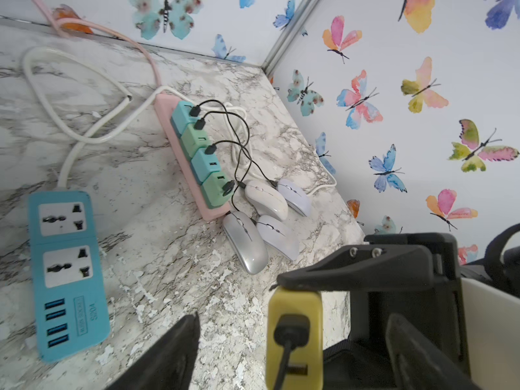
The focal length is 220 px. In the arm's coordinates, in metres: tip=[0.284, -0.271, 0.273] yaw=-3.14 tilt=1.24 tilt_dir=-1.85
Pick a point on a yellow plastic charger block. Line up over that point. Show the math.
Yellow plastic charger block: pixel (293, 347)
Spot straight below the gripper: (288, 322)
Gap right in the image ~ 0.003 m
Gap up in the image ~ -0.008 m
Image right, in the arm's axes = (cos(yaw), sin(yaw)) = (cos(-3.14), sin(-3.14)) = (-1.000, -0.002)
Image up, in the arm's axes = (-sin(yaw), cos(yaw)) = (0.002, -1.000)
Move = gap right * image right + gap up * image up = 0.003 * (-1.000, -0.002) + (-0.008) * (0.002, -1.000) = (-0.003, 0.008) m
Target = tip + move = (0.284, -0.271) + (-0.003, 0.008) = (0.281, -0.263) m
Length of the move = sqrt((-0.003)**2 + 0.008**2) = 0.009 m
Lined up before the move (within 0.02 m)? 0.009 < 0.02, so yes
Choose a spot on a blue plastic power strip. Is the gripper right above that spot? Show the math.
Blue plastic power strip: pixel (68, 269)
Spot straight below the gripper: (288, 322)
Gap right in the image ~ -0.103 m
Gap up in the image ~ 0.065 m
Image right, in the arm's axes = (cos(yaw), sin(yaw)) = (cos(-3.14), sin(-3.14)) = (-1.000, -0.002)
Image up, in the arm's axes = (-sin(yaw), cos(yaw)) = (0.002, -1.000)
Move = gap right * image right + gap up * image up = -0.103 * (-1.000, -0.002) + 0.065 * (0.002, -1.000) = (0.103, -0.065) m
Target = tip + move = (0.284, -0.271) + (0.103, -0.065) = (0.387, -0.336) m
Length of the move = sqrt(0.103**2 + (-0.065)**2) = 0.122 m
Lined up (within 0.02 m)? 0.122 >= 0.02, so no
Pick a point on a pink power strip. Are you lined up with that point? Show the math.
Pink power strip: pixel (211, 212)
Spot straight below the gripper: (288, 322)
Gap right in the image ~ 0.022 m, ignoring height (the point only appears left of the landing spot because of the viewpoint)
Gap up in the image ~ 0.185 m
Image right, in the arm's axes = (cos(yaw), sin(yaw)) = (cos(-3.14), sin(-3.14)) = (-1.000, -0.002)
Image up, in the arm's axes = (-sin(yaw), cos(yaw)) = (0.002, -1.000)
Move = gap right * image right + gap up * image up = 0.022 * (-1.000, -0.002) + 0.185 * (0.002, -1.000) = (-0.022, -0.185) m
Target = tip + move = (0.284, -0.271) + (-0.022, -0.185) = (0.262, -0.456) m
Length of the move = sqrt((-0.022)**2 + (-0.185)**2) = 0.186 m
Lined up (within 0.02 m)? 0.186 >= 0.02, so no
